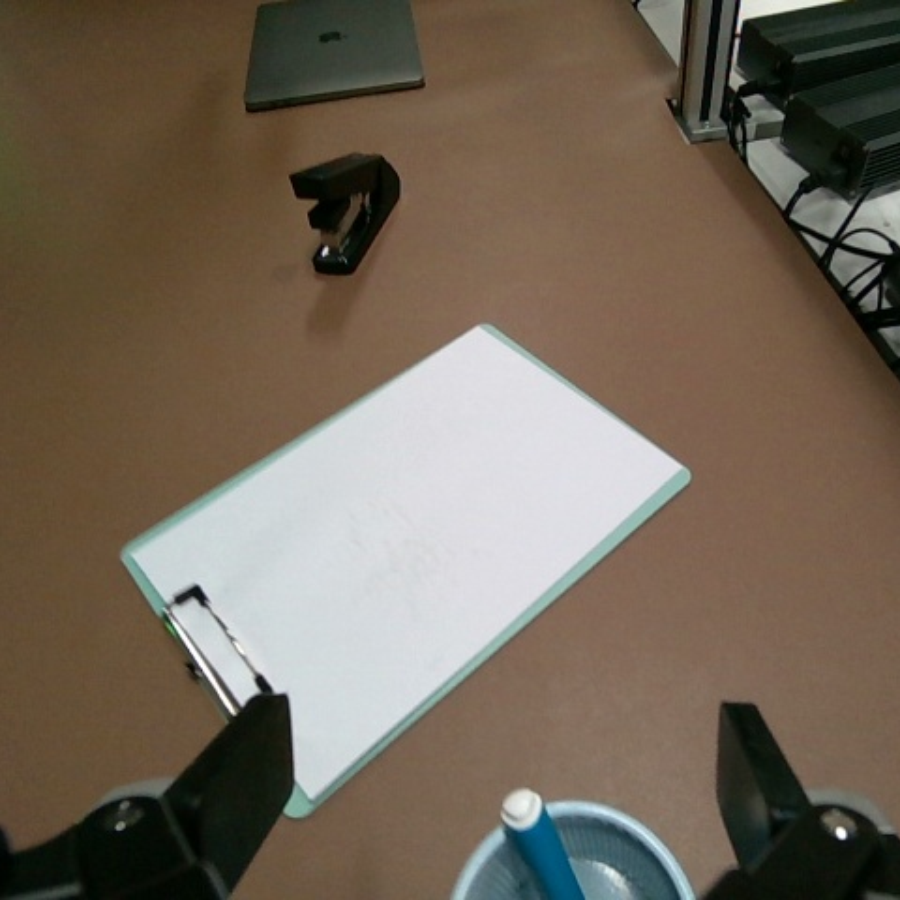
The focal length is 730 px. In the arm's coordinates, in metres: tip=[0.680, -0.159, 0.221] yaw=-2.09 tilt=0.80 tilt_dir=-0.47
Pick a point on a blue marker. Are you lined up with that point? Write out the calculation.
Blue marker: pixel (540, 854)
Going straight down, the gripper lands at: (544, 829)
Offset right in the image ~ -0.002 m
Offset up in the image ~ -0.007 m
Image right, in the arm's axes = (cos(yaw), sin(yaw)) = (cos(-2.09), sin(-2.09)) = (-0.496, -0.868)
Image up, in the arm's axes = (-sin(yaw), cos(yaw)) = (0.868, -0.496)
Move = offset right * image right + offset up * image up = -0.002 * (-0.496, -0.868) + (-0.007) * (0.868, -0.496) = (-0.005, 0.005) m
Goal = tip + move = (0.680, -0.159) + (-0.005, 0.005) = (0.675, -0.154) m
Length of the move = sqrt((-0.005)**2 + 0.005**2) = 0.007 m
Lined up (within 0.02 m)? 0.007 < 0.02, so yes
